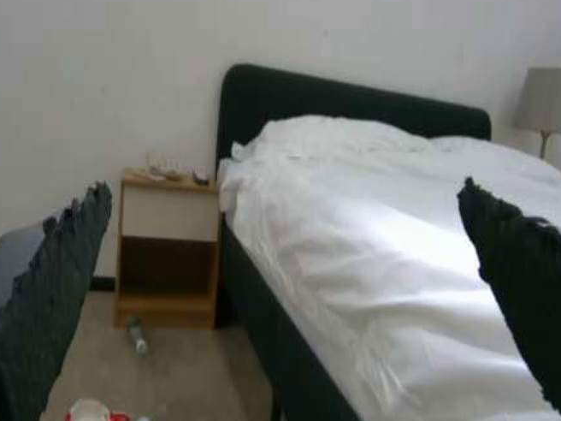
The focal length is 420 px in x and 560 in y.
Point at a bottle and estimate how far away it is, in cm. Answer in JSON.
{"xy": [135, 327], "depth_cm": 154.4}
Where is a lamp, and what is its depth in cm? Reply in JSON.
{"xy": [552, 104], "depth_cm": 205.6}
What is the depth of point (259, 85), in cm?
190.7
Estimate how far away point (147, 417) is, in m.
1.101
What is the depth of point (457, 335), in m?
0.468
